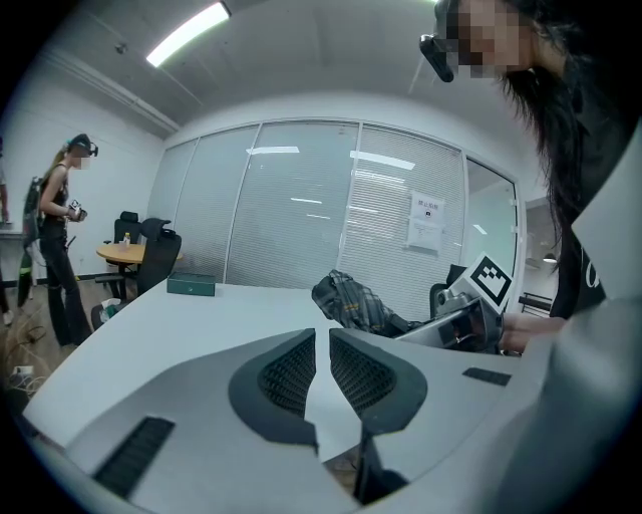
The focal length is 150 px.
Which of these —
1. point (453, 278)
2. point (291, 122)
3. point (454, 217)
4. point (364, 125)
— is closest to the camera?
point (453, 278)

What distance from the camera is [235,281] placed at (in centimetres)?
138.0

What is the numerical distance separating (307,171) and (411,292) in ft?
4.63

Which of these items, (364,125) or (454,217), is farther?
(364,125)

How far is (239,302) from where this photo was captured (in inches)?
27.09

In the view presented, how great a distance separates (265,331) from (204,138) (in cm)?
257.4

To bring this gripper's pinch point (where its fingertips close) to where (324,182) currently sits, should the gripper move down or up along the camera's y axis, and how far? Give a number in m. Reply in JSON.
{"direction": "up", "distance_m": 0.709}

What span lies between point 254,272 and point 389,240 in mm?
1239

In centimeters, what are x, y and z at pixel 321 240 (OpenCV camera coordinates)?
(-1.1, -13.7, 126.1)

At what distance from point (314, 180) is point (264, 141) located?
30.88 inches

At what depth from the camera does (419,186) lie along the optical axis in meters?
1.14

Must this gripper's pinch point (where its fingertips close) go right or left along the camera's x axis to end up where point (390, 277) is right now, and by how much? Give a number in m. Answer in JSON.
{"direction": "right", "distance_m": 0.553}

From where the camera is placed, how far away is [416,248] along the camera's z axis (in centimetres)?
115.1

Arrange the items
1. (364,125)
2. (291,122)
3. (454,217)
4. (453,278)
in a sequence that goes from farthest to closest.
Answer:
1. (291,122)
2. (364,125)
3. (454,217)
4. (453,278)

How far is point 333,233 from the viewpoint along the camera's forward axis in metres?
1.25

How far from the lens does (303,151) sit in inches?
50.11

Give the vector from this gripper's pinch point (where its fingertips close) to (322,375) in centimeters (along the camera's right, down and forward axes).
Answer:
(-0.9, 25.7, 22.4)

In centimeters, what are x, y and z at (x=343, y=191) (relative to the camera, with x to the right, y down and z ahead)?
(17.8, -56.2, 123.0)

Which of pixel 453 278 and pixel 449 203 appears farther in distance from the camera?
pixel 449 203

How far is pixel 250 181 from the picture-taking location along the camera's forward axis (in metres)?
1.35

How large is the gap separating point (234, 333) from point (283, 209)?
110.5cm

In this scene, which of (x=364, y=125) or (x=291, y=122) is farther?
(x=291, y=122)

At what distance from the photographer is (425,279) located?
44.91 inches

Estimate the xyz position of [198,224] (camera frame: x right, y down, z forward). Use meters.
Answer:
(-1.438, -0.374, 1.441)

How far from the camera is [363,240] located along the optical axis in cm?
121.1

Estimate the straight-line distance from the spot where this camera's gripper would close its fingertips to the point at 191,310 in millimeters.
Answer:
673

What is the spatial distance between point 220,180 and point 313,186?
1.10 m
